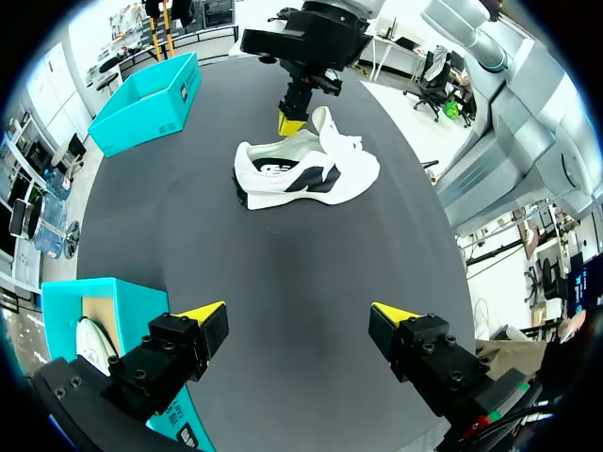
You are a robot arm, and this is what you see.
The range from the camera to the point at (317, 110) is 11.0 inches.
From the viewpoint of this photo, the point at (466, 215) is 24.0 inches away.
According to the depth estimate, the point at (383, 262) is 14.0 inches from the camera.
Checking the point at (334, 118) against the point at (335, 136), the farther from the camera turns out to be the point at (334, 118).
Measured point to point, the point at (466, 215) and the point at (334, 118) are 25.7 inches apart.
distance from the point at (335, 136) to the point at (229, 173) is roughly 9.0 inches
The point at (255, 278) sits 12.5 inches from the camera.
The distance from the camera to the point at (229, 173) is 15.2 inches.
